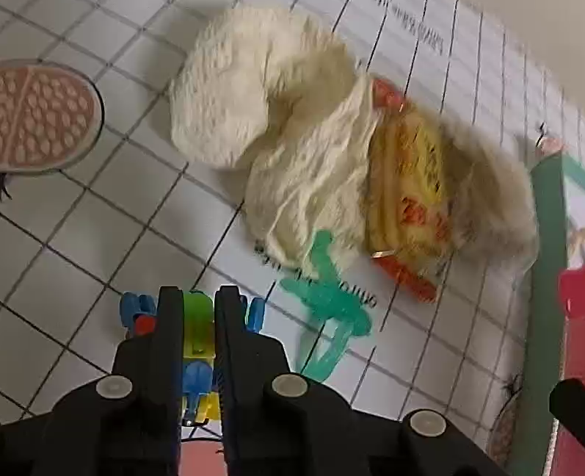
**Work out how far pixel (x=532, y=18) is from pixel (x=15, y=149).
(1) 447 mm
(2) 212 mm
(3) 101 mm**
1

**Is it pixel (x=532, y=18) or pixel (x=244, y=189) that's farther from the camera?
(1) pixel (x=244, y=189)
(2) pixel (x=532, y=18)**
2

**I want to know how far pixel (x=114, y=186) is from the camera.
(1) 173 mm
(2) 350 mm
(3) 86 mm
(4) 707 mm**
1

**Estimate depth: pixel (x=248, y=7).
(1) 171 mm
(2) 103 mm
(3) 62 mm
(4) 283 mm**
1

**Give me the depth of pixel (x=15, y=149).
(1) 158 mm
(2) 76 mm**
1

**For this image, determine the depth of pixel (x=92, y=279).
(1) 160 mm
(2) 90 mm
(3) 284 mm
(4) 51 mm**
1

